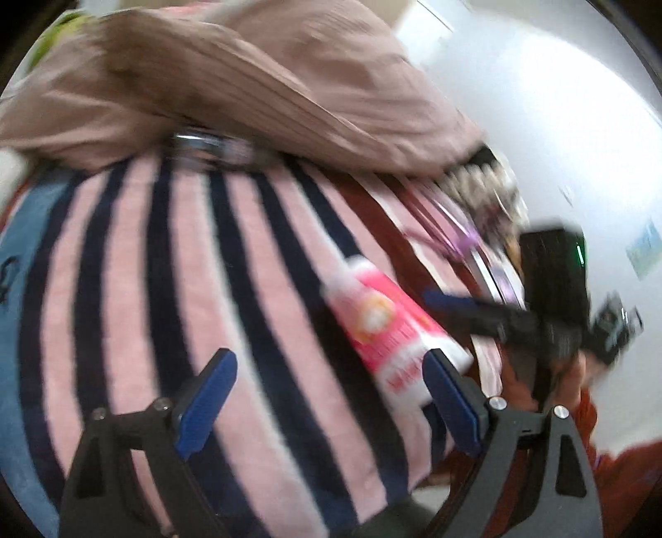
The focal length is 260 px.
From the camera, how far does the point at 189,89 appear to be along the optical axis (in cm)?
23.2

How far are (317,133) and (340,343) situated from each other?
10.75 inches

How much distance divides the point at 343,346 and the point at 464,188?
0.719m

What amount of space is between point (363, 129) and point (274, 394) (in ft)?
1.326

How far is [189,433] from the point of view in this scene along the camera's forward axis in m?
0.062

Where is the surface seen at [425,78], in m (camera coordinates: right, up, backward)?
(0.217, 0.458, -0.408)

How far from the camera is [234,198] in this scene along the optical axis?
0.920 ft

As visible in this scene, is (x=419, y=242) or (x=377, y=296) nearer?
(x=377, y=296)

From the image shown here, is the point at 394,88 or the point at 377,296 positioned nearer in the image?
the point at 377,296

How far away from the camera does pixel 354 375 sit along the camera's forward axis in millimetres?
210

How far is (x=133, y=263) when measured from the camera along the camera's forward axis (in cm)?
16.8

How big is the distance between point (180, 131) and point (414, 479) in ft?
1.554

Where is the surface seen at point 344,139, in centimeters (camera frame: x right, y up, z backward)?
(2.1, 20.6, -33.1)

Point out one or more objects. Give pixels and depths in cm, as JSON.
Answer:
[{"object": "cup", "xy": [393, 331], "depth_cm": 17.4}]

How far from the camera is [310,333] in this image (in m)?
0.217

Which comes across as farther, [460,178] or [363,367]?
[460,178]

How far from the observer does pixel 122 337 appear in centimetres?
13.3

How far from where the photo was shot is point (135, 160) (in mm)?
239
